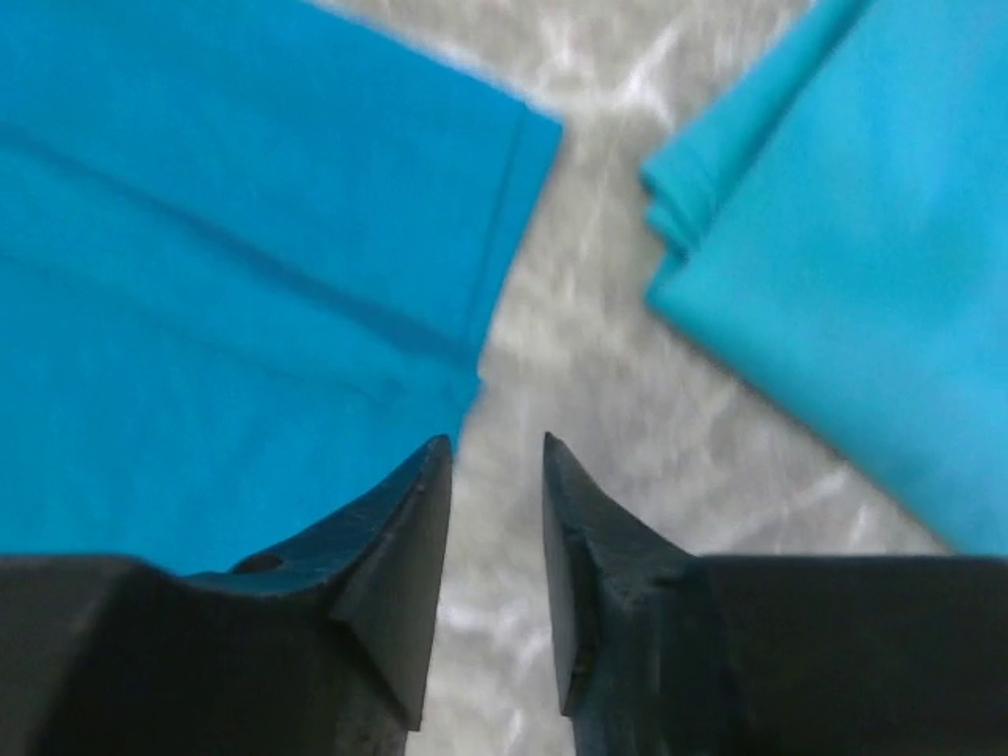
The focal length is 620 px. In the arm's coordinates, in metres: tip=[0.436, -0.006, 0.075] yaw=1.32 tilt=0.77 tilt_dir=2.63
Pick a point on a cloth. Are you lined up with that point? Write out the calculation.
Cloth: pixel (263, 208)
Where the gripper would land if lowered vertically: (466, 416)
Offset right in the image ≈ -0.057 m
Offset up in the image ≈ 0.063 m
Image right, in the arm's axes = (cos(yaw), sin(yaw)) = (cos(1.32), sin(1.32)) = (0.248, 0.969)
Image up, in the arm's axes = (-sin(yaw), cos(yaw)) = (-0.969, 0.248)
Move = offset right * image right + offset up * image up = -0.057 * (0.248, 0.969) + 0.063 * (-0.969, 0.248) = (-0.075, -0.040) m
Goal = tip + move = (0.436, -0.006) + (-0.075, -0.040) = (0.361, -0.046) m
Distance to move = sqrt((-0.075)^2 + (-0.040)^2) = 0.085 m
Lined up (within 0.02 m)? 0.085 >= 0.02, so no
